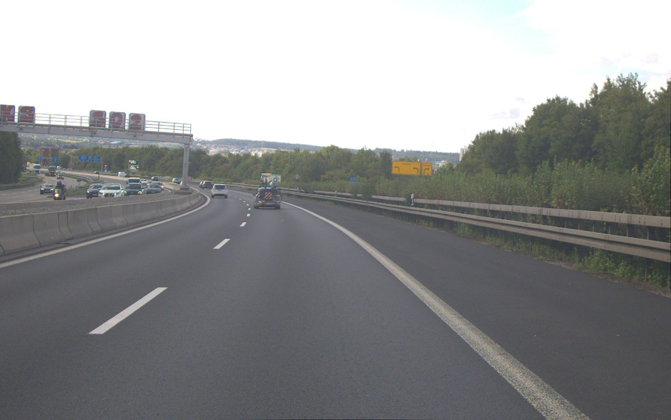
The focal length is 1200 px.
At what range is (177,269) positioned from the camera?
22220mm

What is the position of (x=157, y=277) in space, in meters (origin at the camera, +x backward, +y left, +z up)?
(-20.22, 2.97, -1.20)

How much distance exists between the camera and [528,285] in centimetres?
1919

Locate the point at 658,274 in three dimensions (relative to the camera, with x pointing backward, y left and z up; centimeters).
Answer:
(-2174, -592, -125)

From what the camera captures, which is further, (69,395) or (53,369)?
(53,369)

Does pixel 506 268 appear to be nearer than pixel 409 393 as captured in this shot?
No

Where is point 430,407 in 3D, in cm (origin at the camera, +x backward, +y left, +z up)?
(-839, -68, -140)

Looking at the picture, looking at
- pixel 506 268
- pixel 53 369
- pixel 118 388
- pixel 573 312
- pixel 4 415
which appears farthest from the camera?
pixel 506 268

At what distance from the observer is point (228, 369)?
400 inches

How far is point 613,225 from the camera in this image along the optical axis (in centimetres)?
2767

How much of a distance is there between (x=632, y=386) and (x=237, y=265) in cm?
1490

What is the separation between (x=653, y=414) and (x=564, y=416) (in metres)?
0.62

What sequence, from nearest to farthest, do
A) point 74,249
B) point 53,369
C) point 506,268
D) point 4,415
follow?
point 4,415 < point 53,369 < point 506,268 < point 74,249

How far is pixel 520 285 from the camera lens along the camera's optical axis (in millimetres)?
19176

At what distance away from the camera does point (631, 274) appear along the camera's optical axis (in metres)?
22.4

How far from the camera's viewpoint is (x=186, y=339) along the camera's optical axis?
1216cm

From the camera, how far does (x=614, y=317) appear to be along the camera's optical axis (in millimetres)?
14440

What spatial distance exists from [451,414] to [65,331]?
5801mm

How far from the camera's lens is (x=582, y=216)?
88.6ft

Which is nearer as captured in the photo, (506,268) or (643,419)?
(643,419)

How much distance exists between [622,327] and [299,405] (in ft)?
20.0

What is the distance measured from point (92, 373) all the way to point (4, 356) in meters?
1.17

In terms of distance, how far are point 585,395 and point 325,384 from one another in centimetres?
198
